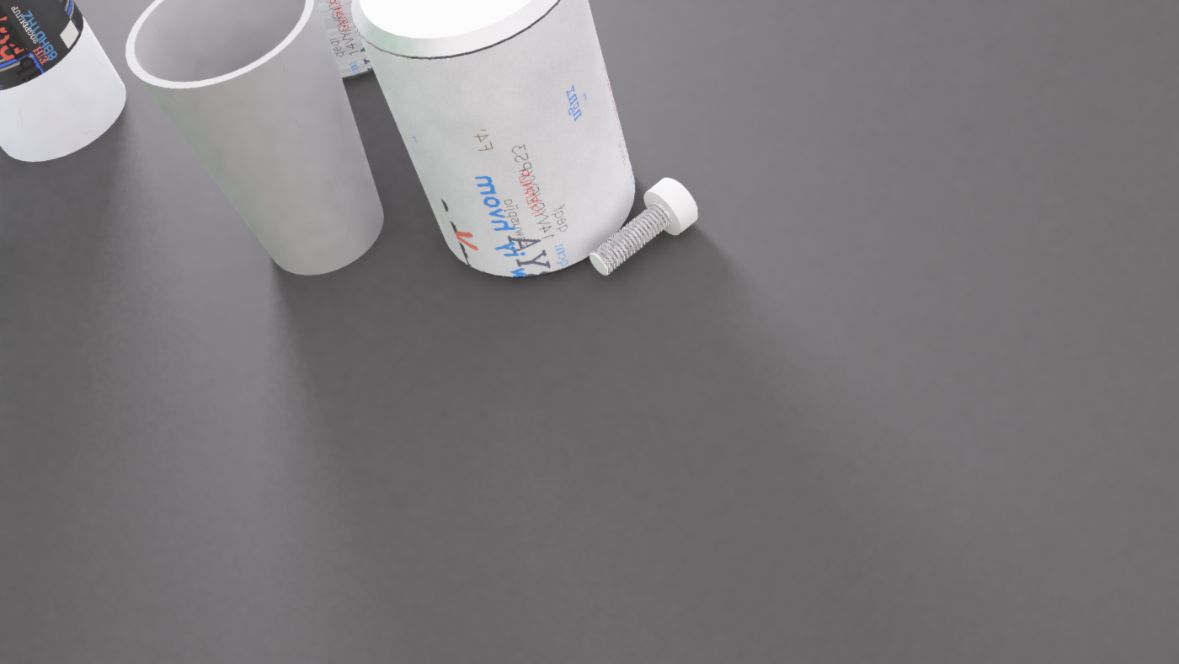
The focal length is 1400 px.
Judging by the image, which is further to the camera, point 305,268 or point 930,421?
point 305,268

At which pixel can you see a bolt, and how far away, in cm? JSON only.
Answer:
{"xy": [657, 217], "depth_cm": 49.1}

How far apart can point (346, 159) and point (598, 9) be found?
15.2 centimetres

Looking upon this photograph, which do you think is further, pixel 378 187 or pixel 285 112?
pixel 378 187

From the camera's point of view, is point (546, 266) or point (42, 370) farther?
point (42, 370)

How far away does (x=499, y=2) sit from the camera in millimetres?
427

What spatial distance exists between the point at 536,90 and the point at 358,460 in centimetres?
13.6

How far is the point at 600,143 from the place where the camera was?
0.475 m

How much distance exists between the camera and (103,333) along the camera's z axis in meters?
0.533

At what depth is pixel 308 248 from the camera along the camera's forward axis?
0.515m

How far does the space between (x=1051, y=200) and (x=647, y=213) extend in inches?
5.43

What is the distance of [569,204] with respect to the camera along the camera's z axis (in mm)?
477

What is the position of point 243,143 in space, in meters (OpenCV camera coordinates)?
(-0.116, -0.063, 0.468)

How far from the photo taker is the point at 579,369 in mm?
472

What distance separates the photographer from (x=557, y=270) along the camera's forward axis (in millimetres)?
497

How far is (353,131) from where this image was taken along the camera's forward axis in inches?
19.78

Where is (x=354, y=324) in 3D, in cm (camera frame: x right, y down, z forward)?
(-8.5, -0.3, 50.8)

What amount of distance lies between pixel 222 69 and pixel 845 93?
0.231 metres
